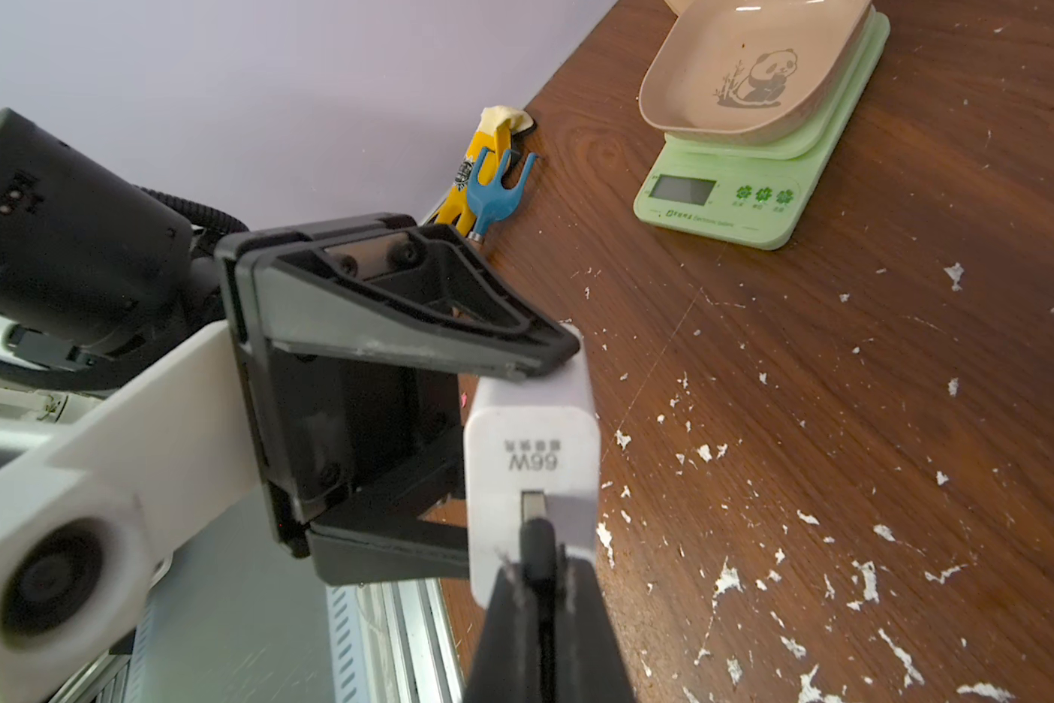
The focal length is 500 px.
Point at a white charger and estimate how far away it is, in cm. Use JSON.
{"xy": [533, 435], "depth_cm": 10.4}
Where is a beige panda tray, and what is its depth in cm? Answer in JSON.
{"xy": [743, 70], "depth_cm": 38.2}
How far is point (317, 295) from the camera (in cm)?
12.4
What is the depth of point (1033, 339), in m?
0.245
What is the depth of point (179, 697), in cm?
55.6
